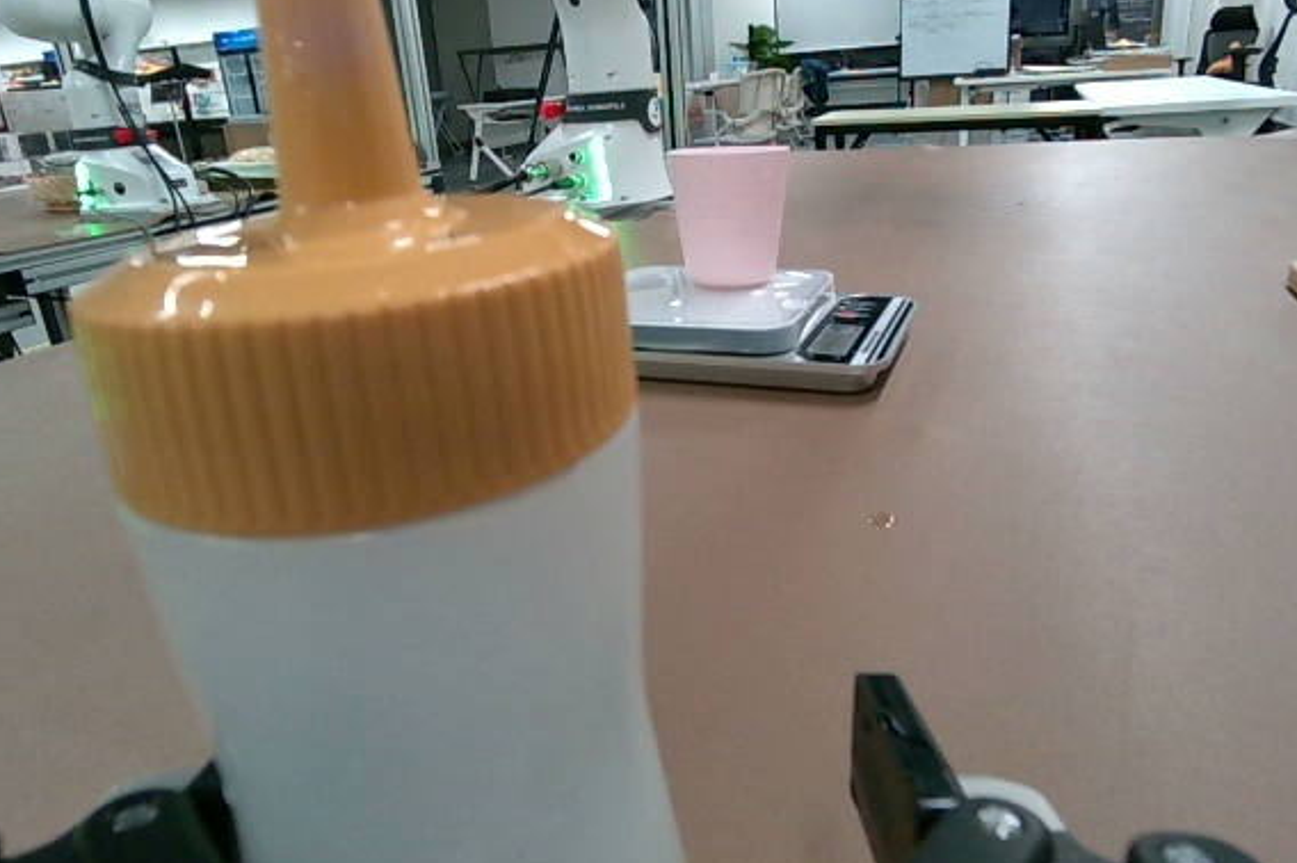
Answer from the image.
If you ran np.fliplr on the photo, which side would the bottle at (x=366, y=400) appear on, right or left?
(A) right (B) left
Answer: (A) right
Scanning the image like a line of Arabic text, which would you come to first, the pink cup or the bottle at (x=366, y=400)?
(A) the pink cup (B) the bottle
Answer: (A) the pink cup
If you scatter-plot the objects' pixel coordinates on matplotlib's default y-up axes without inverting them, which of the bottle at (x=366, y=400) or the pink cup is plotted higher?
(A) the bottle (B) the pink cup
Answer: (A) the bottle
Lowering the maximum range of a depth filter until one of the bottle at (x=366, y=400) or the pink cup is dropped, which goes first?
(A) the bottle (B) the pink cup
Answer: (B) the pink cup
